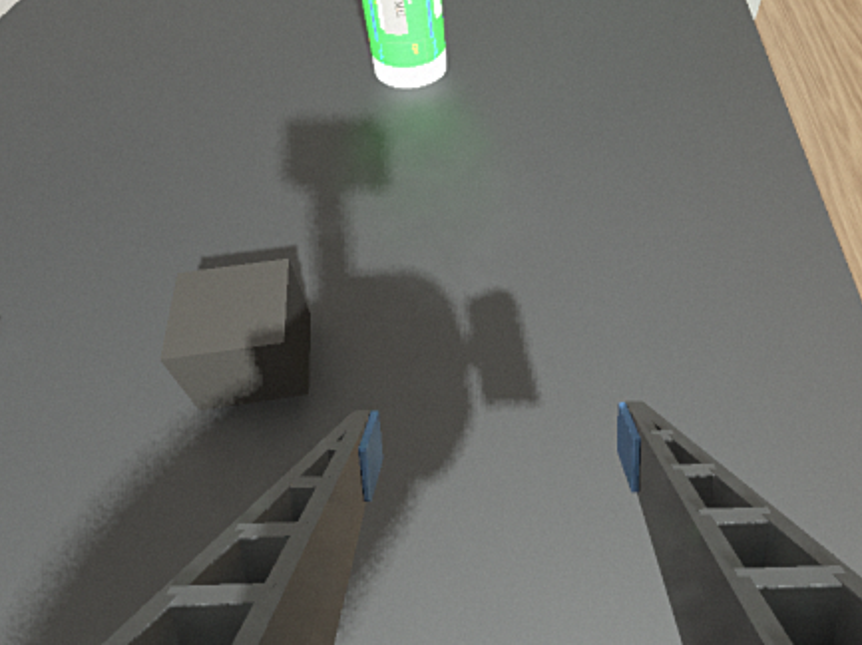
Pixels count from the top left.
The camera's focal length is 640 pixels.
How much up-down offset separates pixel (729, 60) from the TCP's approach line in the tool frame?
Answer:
9.2 centimeters up
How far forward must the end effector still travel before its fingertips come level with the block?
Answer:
10.7 centimeters
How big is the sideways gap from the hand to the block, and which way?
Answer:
10.4 centimeters left
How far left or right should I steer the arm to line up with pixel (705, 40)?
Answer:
16.0 centimeters right
